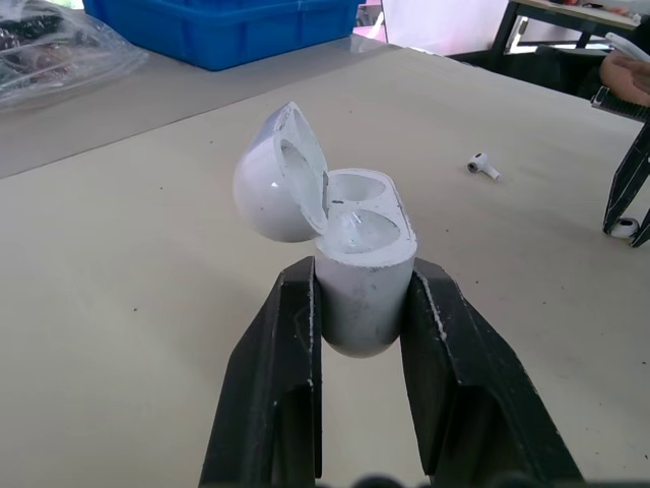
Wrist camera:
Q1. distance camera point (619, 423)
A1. 15.7 cm

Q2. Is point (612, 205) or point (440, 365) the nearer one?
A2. point (440, 365)

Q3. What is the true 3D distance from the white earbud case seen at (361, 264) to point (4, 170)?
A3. 26.4 cm

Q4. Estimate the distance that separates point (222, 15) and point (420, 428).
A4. 43.9 cm

